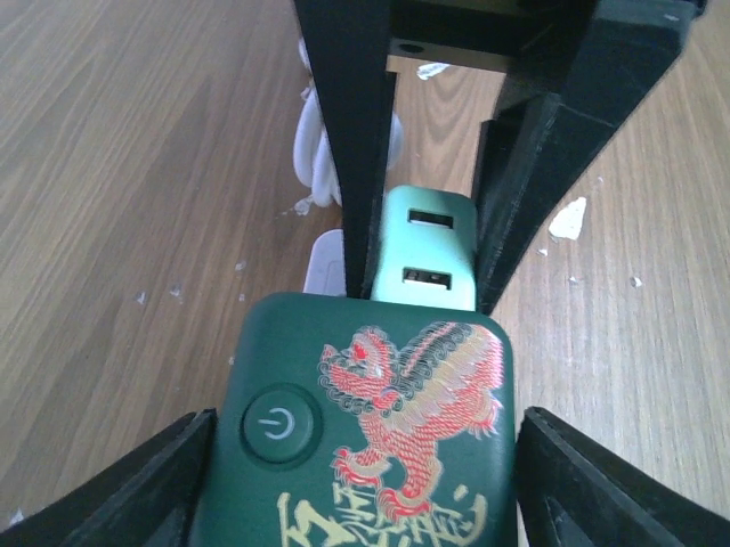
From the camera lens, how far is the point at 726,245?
205 millimetres

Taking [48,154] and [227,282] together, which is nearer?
[227,282]

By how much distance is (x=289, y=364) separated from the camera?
8.6 centimetres

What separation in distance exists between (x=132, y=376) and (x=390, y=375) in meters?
0.134

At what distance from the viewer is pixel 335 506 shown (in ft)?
0.246

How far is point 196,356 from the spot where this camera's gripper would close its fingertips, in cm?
10.8

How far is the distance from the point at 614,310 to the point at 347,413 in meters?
0.155

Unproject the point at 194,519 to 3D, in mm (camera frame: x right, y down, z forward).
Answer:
(-30, 43, 79)

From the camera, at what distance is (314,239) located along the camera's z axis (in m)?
0.204

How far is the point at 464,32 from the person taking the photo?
0.395 feet

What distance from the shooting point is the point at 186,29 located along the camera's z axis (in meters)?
0.268

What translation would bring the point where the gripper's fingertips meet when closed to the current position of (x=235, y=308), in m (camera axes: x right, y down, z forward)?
(-0.055, -0.022, 0.093)

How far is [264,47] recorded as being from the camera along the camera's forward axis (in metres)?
0.262

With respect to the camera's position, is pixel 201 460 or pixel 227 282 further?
pixel 227 282

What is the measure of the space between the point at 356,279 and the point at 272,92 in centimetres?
17.2

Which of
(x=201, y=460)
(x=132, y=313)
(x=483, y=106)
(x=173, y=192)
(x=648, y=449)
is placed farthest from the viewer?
(x=483, y=106)

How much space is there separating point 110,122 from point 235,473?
225 millimetres

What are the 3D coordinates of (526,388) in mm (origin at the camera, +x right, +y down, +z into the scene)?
(64, 43, 175)

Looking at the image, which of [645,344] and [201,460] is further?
[645,344]

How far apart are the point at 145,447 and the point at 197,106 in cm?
21.1

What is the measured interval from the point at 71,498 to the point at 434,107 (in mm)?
232

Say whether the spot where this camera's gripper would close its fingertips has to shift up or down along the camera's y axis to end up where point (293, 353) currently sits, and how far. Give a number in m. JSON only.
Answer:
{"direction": "up", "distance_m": 0.020}

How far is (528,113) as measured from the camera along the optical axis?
0.331 ft

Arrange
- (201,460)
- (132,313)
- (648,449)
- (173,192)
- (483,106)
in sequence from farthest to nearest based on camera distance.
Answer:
(483,106) → (173,192) → (132,313) → (648,449) → (201,460)

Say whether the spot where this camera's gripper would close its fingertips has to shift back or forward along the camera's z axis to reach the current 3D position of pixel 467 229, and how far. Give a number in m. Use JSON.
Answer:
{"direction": "forward", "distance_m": 0.023}

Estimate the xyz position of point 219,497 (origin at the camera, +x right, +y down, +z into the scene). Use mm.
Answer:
(-25, 38, 76)

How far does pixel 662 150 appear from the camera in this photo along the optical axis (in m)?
0.230
